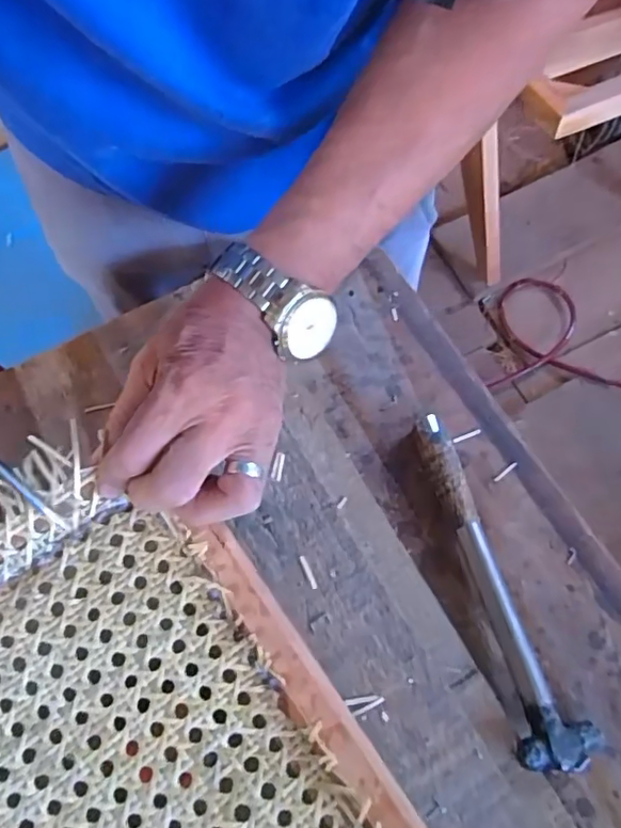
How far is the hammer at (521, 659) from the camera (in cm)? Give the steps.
Edge pixels: (417, 426), (588, 764)
Real span parallel to the image plane ≈ 25.8 cm
Span in the image = √((588 - 417)² + (764 - 426)²) = 379 px
Focal length ≈ 600 px
Depth = focal length · real span / span in the image = 600 · 25.8 / 379 = 40.8 cm
